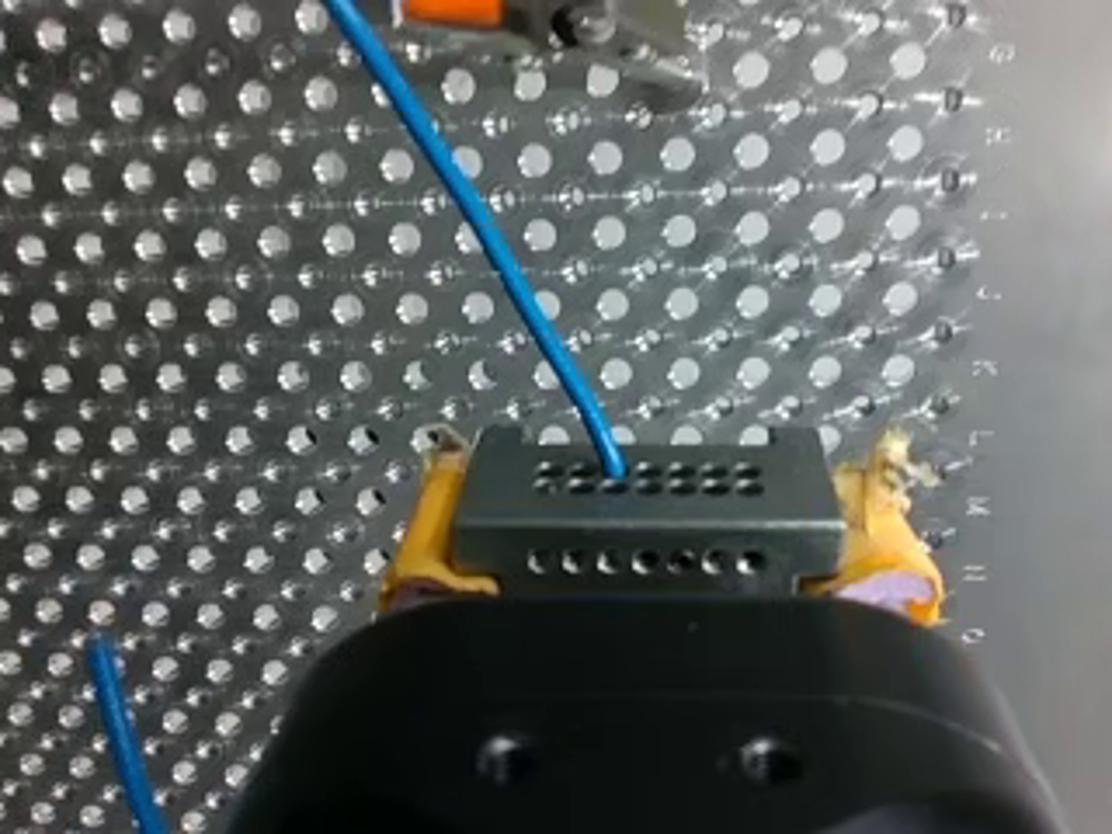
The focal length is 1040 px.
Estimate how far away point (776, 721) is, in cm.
7.6
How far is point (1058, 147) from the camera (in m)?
0.269
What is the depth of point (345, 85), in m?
0.293
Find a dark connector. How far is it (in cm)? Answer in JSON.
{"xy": [641, 536], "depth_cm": 11.6}
